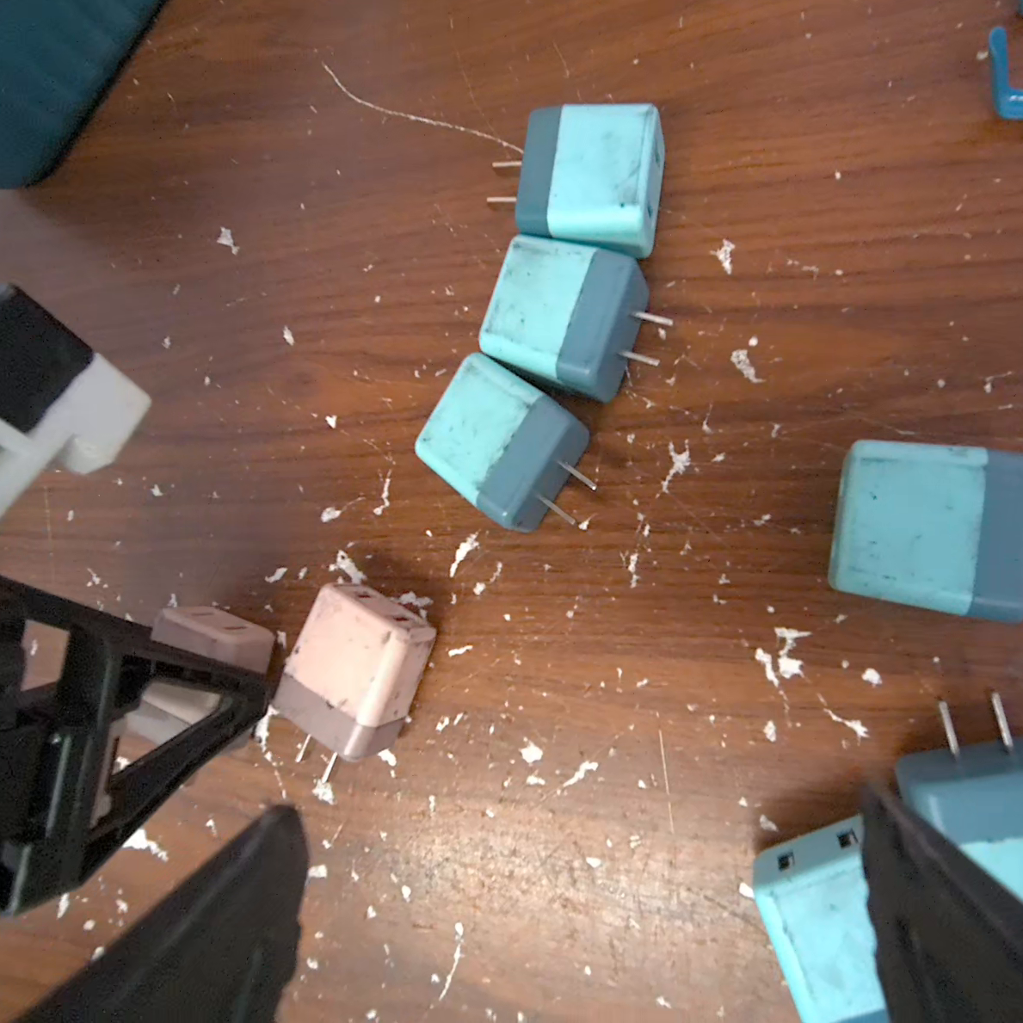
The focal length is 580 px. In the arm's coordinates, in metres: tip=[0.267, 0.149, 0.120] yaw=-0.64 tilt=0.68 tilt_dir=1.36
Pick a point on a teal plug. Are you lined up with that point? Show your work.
Teal plug: pixel (500, 440)
Where the gripper would land if lowered straight down: (662, 721)
Gap right in the image ≈ -0.047 m
Gap up in the image ≈ 0.086 m
Image right, in the arm's axes = (cos(yaw), sin(yaw)) = (cos(-0.64), sin(-0.64)) = (0.802, -0.597)
Image up, in the arm's axes = (-sin(yaw), cos(yaw)) = (0.597, 0.802)
Move = gap right × image right + gap up × image up = -0.047 × (0.802, -0.597) + 0.086 × (0.597, 0.802) = (0.014, 0.097) m
Target = tip + move = (0.267, 0.149) + (0.014, 0.097) = (0.281, 0.246) m
Distance to move = √(0.014² + 0.097²) = 0.098 m
Lined up (within 0.02 m)? 0.098 ≥ 0.02, so no
